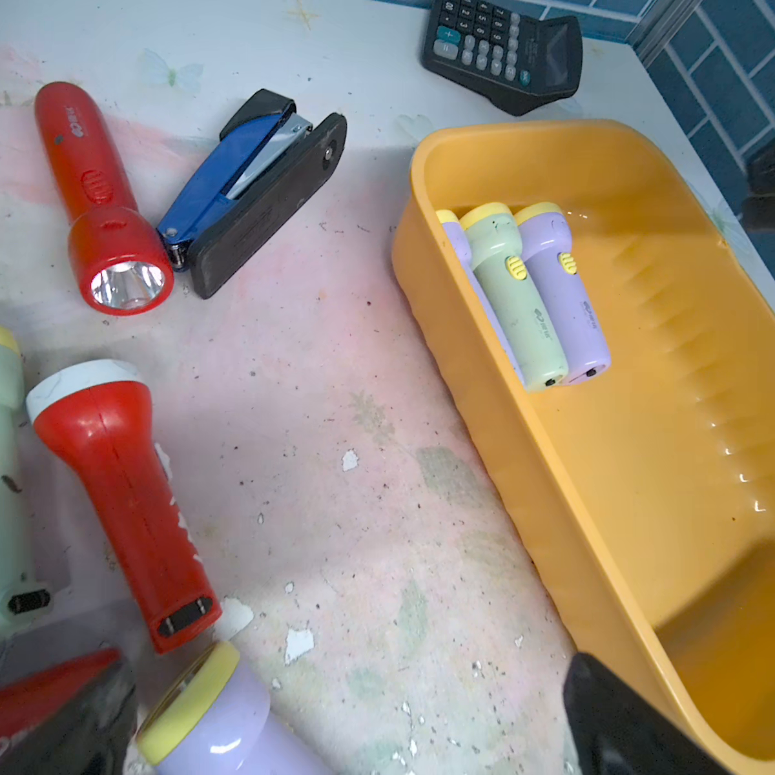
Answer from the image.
tcp to the red flashlight @ (121, 265) along the approach axis, how far -> 6.2 in
Find the left/right offset of the red flashlight @ (121, 265) relative to the tips of the gripper. -> left: 4.4 in
Is it an upward or downward move in the gripper's image to point at the red flashlight @ (121, 265)? -> up
